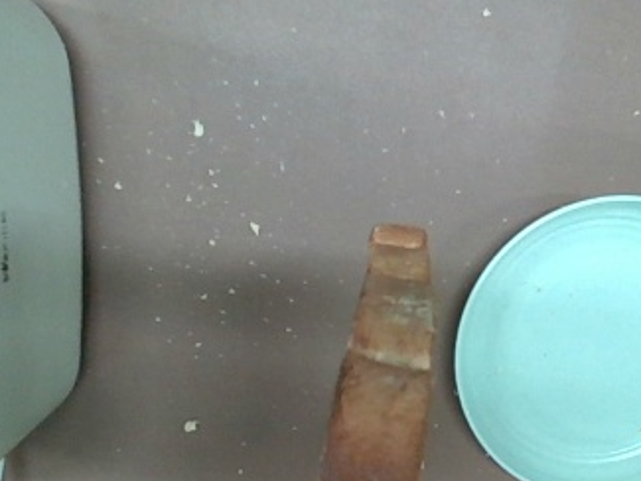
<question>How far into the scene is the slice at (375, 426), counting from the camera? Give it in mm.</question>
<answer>138</answer>
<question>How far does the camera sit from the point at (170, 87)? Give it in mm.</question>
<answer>466</answer>
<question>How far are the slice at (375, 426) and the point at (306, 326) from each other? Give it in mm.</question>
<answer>345</answer>
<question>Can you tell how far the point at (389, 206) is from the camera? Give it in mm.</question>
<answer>471</answer>
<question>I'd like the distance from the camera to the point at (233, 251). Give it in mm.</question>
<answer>477</answer>
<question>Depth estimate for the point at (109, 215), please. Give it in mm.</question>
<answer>476</answer>
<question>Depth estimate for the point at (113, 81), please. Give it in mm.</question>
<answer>466</answer>
